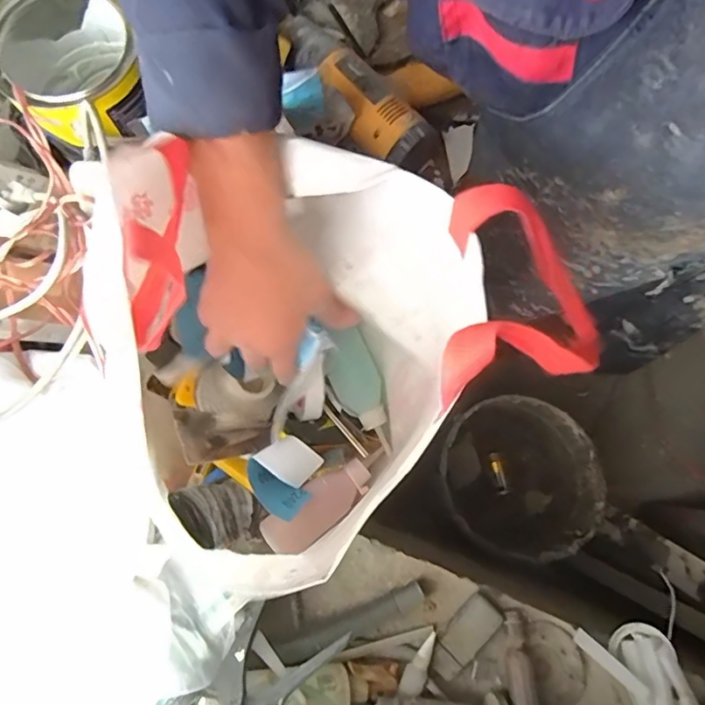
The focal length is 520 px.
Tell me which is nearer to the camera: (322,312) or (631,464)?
(322,312)

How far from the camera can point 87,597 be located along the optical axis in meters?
0.467

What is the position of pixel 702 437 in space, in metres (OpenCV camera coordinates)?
(0.849, 0.207, 1.262)

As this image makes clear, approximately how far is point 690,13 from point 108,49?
592 mm

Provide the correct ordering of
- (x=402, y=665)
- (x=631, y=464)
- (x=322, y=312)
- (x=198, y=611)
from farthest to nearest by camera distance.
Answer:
(x=631, y=464), (x=402, y=665), (x=198, y=611), (x=322, y=312)

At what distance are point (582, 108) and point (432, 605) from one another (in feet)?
1.718

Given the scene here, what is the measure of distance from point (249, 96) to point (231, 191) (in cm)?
6.1

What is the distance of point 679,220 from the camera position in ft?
1.171

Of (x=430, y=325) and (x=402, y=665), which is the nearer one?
(x=430, y=325)

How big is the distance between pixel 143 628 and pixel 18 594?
11.2 centimetres

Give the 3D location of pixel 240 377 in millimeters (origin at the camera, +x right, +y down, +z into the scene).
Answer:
(-105, 23, 489)

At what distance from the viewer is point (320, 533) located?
1.569ft

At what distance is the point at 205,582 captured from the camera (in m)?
0.510

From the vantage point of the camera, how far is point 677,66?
0.246m

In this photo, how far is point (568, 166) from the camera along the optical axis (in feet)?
1.212

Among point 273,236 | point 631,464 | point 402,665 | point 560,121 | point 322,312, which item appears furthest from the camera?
point 631,464

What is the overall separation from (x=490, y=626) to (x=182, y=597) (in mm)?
333

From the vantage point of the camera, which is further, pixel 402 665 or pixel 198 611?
pixel 402 665

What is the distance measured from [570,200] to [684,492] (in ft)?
3.608

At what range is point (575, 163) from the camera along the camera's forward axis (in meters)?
0.358

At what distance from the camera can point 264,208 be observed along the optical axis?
371 millimetres

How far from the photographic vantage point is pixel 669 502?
3.957 ft

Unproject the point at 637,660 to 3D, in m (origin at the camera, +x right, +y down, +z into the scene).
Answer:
(0.312, 0.338, 0.571)
